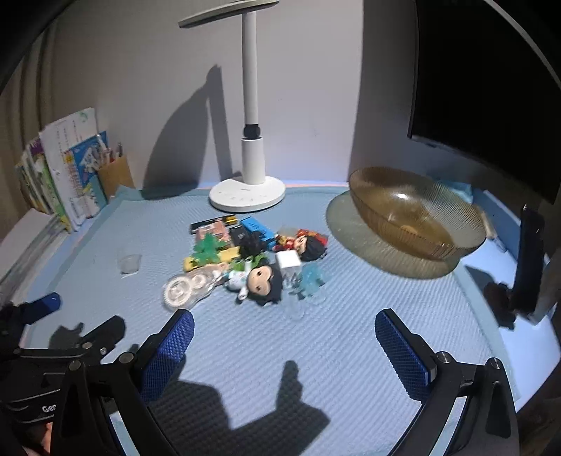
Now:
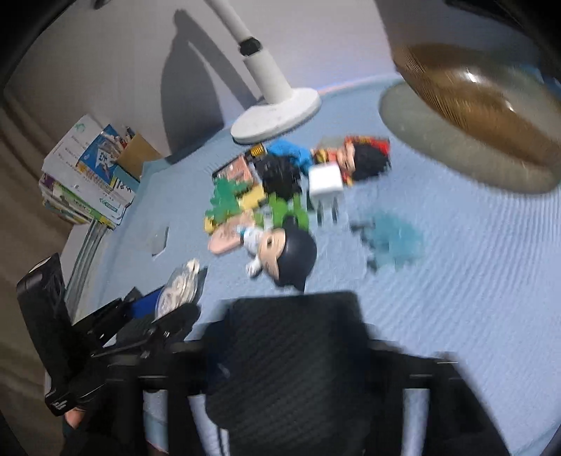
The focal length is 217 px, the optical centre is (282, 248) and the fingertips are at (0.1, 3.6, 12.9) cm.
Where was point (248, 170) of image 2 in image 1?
[226, 233]
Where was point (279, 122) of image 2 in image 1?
[251, 203]
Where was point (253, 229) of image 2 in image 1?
[235, 271]
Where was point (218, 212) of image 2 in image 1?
[201, 257]
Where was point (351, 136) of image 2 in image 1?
[304, 231]
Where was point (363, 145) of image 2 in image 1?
[313, 239]
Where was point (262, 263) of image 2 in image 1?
[250, 288]
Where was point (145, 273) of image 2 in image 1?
[113, 287]
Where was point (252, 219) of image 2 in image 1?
[229, 268]
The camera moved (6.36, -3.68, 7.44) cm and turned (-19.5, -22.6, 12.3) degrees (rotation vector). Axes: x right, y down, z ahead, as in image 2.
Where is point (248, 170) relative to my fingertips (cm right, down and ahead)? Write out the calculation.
Same point in image 1: (226, 233)
Lens distortion: small
With the camera's turn undone = (226, 233) rotated by (19.5, 22.6, -12.3) degrees = (302, 159)
Disparity in x = 302 − 248 = 54 px
Pixels from centre = 302 − 282 = 20 px
Depth = (focal length × move right − pixels from centre × move ahead) ÷ disparity = (217 × 6.36 − 20 × 7.44) ÷ 54 = (1380.12 − 148.8) ÷ 54 = 1231.32 ÷ 54 = 22.8 cm
Right of the camera ≈ -3.8 cm
Down from the camera ≈ -8.6 cm
Offset = (right, down, depth) − fingertips = (-3.8, -8.6, 22.8) − (0.1, 3.6, 12.9) = (-3.9, -12.2, 9.9) cm
Is that point where the fingertips would close? no
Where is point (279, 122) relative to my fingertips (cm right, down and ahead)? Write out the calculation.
Same point in image 1: (251, 203)
Lens distortion: significant, but it mostly cancels in the depth
With the camera's turn undone = (251, 203) rotated by (19.5, 22.6, -12.3) degrees = (320, 114)
Disparity in x = 320 − 279 = 41 px
Pixels from centre = 320 − 282 = 38 px
Depth = (focal length × move right − pixels from centre × move ahead) ÷ disparity = (217 × 6.36 − 38 × 7.44) ÷ 41 = (1380.12 − 282.72) ÷ 41 = 1097.4 ÷ 41 = 26.8 cm
Right of the camera ≈ -0.5 cm
Down from the camera ≈ -17.7 cm
Offset = (right, down, depth) − fingertips = (-0.5, -17.7, 26.8) − (0.1, 3.6, 12.9) = (-0.6, -21.3, 13.9) cm
Is that point where the fingertips would close? no
